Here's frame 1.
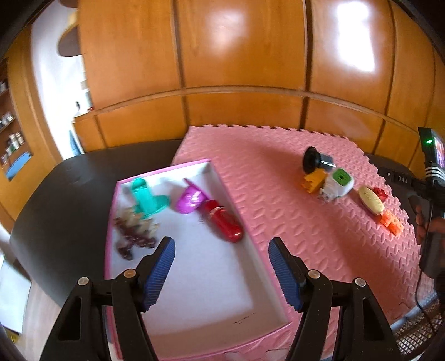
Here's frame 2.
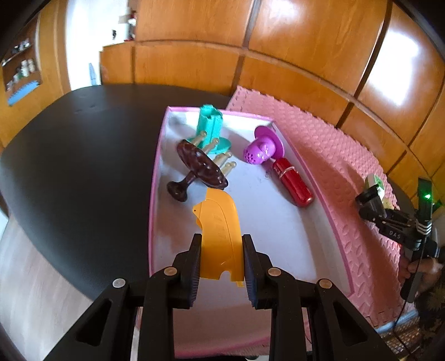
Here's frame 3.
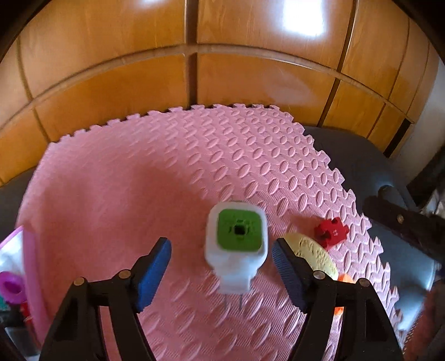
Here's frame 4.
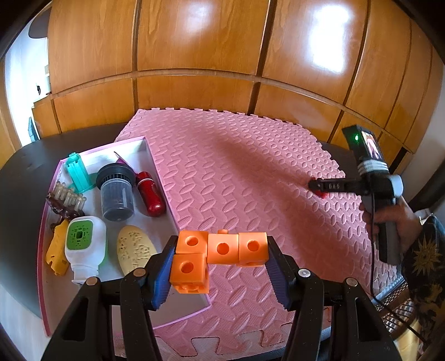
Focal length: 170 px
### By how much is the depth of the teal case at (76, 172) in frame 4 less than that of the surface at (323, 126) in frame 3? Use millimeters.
261 millimetres

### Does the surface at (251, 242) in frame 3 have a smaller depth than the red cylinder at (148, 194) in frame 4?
Yes

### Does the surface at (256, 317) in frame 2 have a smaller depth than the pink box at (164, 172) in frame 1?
Yes

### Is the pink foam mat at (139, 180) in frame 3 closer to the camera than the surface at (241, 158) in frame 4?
Yes

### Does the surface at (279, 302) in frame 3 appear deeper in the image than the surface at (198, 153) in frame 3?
No

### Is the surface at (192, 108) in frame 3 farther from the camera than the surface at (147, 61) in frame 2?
No

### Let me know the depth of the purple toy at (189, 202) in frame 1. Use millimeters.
246 millimetres

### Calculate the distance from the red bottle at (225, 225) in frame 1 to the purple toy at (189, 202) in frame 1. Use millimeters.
64 millimetres

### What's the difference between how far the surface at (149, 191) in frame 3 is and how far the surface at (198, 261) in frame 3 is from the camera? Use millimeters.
40 millimetres

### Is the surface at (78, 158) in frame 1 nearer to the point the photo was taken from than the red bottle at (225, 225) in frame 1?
No

